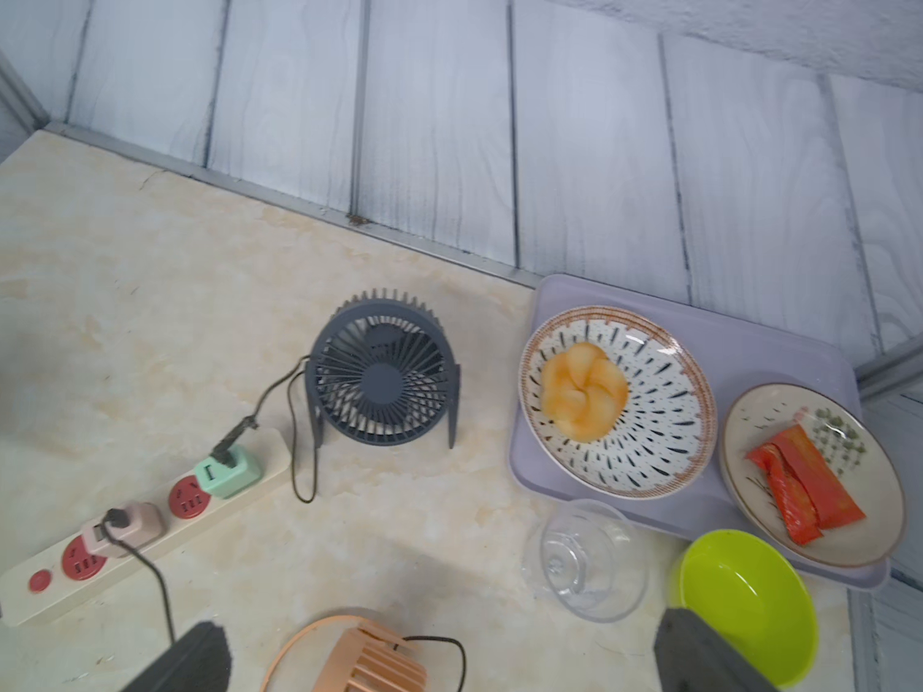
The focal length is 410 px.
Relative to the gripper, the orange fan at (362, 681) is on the left.
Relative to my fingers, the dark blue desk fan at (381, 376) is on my left.
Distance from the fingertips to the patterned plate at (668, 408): seventeen inches.
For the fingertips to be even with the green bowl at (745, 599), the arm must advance eight inches.
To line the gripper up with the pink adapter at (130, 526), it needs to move nine inches to the left.
